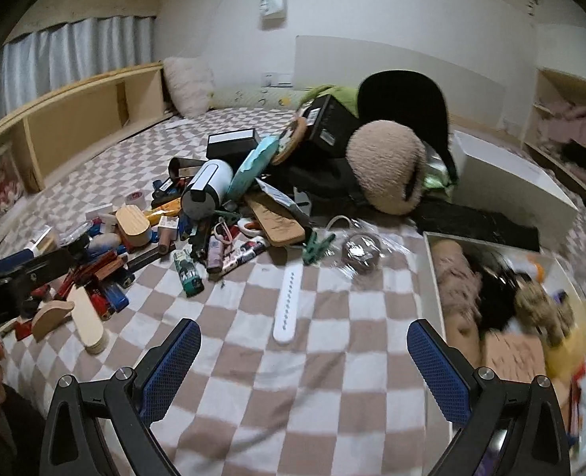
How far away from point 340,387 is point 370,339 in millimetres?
57

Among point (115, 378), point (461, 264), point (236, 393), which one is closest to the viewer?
point (115, 378)

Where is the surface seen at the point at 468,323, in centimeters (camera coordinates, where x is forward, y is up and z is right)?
(16.5, -7.3, 15.3)

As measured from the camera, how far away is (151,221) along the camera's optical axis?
366 millimetres

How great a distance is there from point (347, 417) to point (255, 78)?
1.377 meters

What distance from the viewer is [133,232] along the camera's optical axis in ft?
1.008

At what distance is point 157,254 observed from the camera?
1.006ft

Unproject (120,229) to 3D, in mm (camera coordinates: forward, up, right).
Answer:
(340, 18, -294)

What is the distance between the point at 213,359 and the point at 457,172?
47.8 centimetres

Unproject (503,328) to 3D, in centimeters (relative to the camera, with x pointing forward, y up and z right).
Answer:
(16.4, -8.7, 20.9)

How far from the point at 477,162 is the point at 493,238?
0.455 ft

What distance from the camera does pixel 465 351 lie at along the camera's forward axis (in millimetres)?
149

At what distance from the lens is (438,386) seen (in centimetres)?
6.8

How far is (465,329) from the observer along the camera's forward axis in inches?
6.41

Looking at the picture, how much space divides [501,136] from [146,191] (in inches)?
65.29

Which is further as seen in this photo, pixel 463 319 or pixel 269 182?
pixel 269 182

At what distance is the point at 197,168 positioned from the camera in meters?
0.441

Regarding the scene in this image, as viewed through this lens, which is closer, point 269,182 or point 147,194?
point 269,182

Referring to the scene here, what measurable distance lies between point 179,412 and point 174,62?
1.227 metres

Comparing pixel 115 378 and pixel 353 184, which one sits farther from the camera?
pixel 353 184

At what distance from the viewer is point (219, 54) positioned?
101.2 cm

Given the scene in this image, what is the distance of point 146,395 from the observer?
56mm

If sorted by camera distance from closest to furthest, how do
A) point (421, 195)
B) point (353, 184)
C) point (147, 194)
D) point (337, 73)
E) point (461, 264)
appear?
point (461, 264)
point (353, 184)
point (421, 195)
point (147, 194)
point (337, 73)
